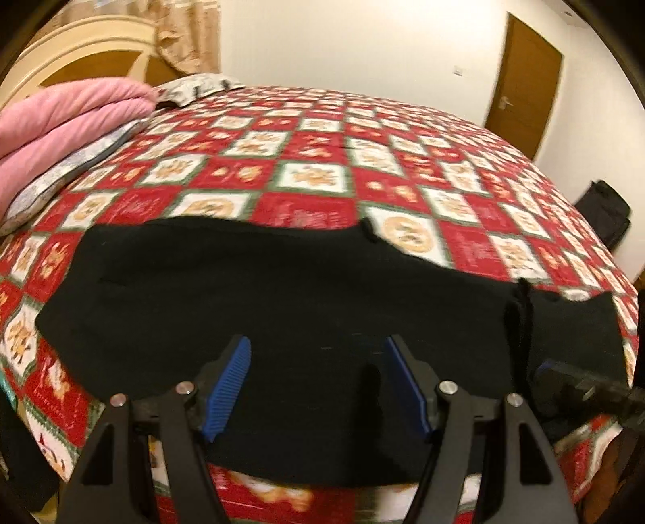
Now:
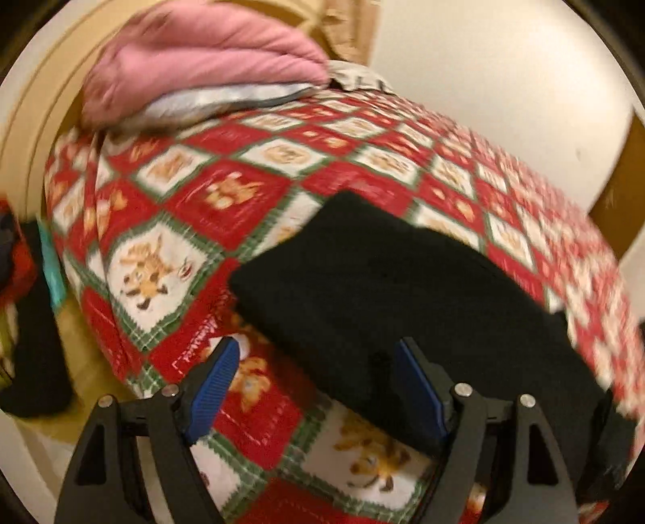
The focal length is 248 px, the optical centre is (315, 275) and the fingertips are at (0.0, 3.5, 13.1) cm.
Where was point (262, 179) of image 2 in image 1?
[69, 240]
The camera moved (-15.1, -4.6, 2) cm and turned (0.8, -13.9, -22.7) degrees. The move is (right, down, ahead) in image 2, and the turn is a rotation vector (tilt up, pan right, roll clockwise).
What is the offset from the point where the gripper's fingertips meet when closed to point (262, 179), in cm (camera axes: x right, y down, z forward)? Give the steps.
Match in image 1: (69, 240)
Lens distortion: too large to triangulate
Estimated depth ≈ 21.9 cm
Right of the camera ≈ -5.0 cm
Down from the camera ≈ -9.1 cm
Offset = (right, down, depth) − fingertips = (-5.0, -9.1, 21.9) − (0.0, 3.5, 13.1) = (-5.0, -12.6, 8.8) cm
Would the fingertips close on that exact spot? no
